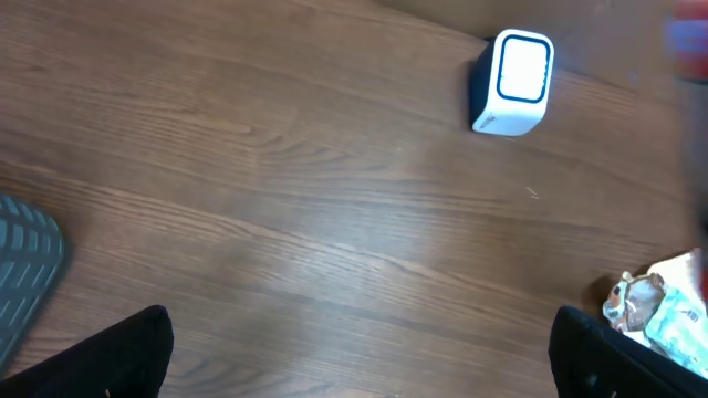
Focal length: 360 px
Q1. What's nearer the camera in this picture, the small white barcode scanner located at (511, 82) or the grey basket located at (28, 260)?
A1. the grey basket

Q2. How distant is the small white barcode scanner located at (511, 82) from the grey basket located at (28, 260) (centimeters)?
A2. about 56.9 cm

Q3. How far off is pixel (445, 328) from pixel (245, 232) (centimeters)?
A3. about 27.9 cm

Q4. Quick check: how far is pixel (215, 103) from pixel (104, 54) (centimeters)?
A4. about 14.9 cm

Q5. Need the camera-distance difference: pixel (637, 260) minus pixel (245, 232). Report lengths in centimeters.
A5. about 10.2 cm

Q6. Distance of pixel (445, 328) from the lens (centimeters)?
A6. about 45.7 cm

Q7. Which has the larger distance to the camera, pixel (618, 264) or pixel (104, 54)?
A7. pixel (618, 264)

